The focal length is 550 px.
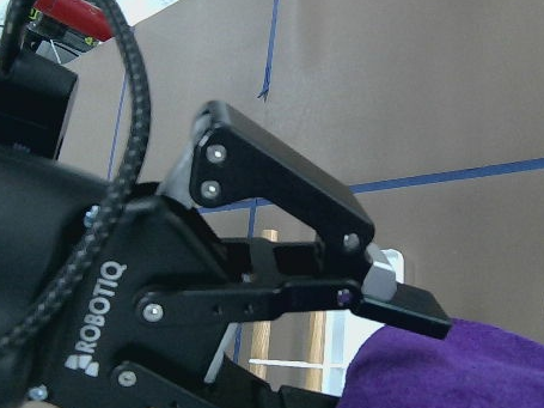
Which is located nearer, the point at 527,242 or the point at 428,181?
the point at 527,242

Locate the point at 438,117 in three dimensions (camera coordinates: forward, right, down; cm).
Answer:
(57.7, 17.4, -9.0)

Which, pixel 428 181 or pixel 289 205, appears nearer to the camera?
pixel 289 205

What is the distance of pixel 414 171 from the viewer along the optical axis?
58.1 cm

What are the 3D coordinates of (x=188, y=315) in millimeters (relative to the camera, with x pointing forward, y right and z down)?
(164, -25, 33)

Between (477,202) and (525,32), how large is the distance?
0.559 feet

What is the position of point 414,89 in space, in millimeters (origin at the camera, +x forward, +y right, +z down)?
(608, 156, -126)

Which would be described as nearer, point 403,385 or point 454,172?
point 403,385

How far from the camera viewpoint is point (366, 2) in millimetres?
691

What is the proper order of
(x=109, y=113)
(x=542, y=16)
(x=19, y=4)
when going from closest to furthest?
1. (x=19, y=4)
2. (x=542, y=16)
3. (x=109, y=113)

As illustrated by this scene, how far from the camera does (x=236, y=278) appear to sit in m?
0.17

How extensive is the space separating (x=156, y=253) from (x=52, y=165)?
3.9 cm

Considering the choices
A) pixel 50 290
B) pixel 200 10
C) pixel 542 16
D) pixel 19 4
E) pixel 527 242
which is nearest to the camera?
pixel 50 290

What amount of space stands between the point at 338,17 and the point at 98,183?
24.33 inches

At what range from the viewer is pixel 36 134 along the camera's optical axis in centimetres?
21.8

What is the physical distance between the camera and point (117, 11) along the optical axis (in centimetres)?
16.1

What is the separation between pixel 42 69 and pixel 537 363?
8.49 inches

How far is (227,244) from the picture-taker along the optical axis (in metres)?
0.19

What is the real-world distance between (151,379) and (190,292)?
34mm

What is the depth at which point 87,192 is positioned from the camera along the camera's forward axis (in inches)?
6.26

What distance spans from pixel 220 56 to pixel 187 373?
2.511 ft

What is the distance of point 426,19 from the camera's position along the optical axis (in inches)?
24.42

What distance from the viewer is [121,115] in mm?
1077
